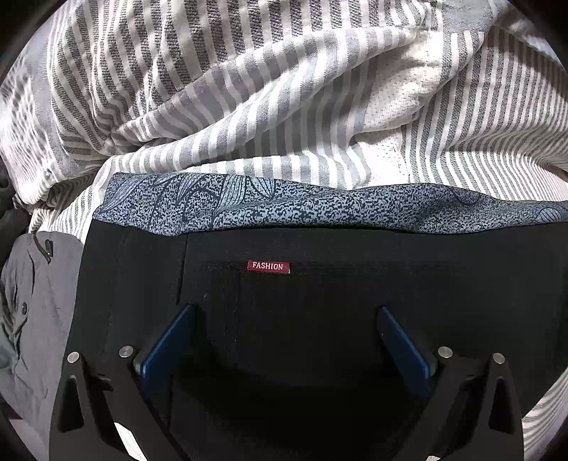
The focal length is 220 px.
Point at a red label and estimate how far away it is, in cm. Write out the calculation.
Position in the image: (268, 267)
Edges: (247, 266), (289, 268)
Size in the image = sqrt((289 - 247)^2 + (268 - 266)^2) = 42 px
Real size ≈ 2.5 cm
Distance from the camera = focal length * real size / size in the image = 220 * 2.5 / 42 = 13.1 cm
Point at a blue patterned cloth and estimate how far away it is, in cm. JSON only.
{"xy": [284, 206], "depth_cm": 14.1}
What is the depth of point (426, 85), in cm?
11.6
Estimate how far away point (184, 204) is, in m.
0.148
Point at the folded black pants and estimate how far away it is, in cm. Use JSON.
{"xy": [320, 319], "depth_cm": 11.4}
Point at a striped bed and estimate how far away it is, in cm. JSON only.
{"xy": [266, 106], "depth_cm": 13.9}
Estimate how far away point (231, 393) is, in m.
0.091
